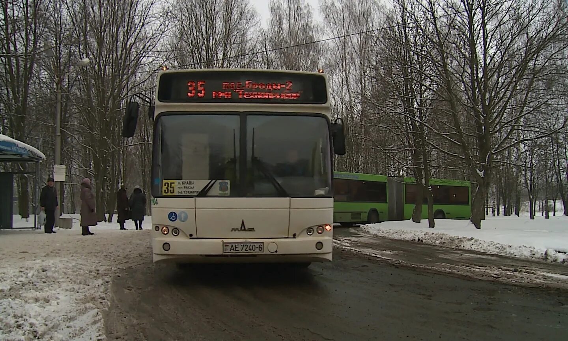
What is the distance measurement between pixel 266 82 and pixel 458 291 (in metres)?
4.38

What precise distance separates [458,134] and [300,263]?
36.5 feet

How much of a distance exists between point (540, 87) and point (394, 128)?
570cm

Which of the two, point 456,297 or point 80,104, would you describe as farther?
point 80,104

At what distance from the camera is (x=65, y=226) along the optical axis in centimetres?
1947

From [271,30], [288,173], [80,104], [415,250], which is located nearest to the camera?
[288,173]

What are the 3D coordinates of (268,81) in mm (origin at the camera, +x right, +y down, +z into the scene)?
(-240, -1415, 7746)

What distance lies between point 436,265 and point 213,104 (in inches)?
239

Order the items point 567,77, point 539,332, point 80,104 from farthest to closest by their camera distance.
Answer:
point 80,104, point 567,77, point 539,332

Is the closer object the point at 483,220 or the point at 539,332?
the point at 539,332

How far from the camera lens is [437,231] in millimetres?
18656

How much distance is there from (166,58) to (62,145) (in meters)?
8.48

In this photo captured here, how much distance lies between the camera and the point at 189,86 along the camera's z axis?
7617mm

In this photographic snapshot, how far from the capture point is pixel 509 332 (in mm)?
5219

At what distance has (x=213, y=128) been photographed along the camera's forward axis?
7.45 metres

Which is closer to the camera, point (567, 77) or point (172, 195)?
point (172, 195)

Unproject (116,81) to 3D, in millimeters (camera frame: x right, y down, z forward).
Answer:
(-8824, -4699, 25844)

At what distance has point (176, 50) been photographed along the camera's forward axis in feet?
90.7

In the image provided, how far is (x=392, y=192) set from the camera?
28.6 metres

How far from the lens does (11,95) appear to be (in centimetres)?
2725

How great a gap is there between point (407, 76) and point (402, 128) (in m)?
2.79

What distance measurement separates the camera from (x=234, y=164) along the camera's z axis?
7.33 meters

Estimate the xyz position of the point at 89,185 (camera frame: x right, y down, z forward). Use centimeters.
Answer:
(-637, 48, 1600)
